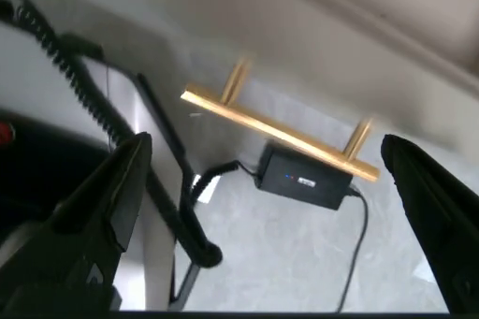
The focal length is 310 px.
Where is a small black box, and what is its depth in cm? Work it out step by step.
Pixel: (309, 177)
Edge pixels: (259, 163), (346, 193)
Size in the image = √((346 - 259)² + (193 - 163)²) = 92 px
Actual size ≈ 24.1 cm
Distance = focal length · actual size / size in the image = 310 · 24.1 / 92 = 81.2 cm
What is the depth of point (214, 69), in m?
0.635
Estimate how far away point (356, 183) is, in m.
0.804
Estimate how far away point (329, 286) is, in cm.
95.4
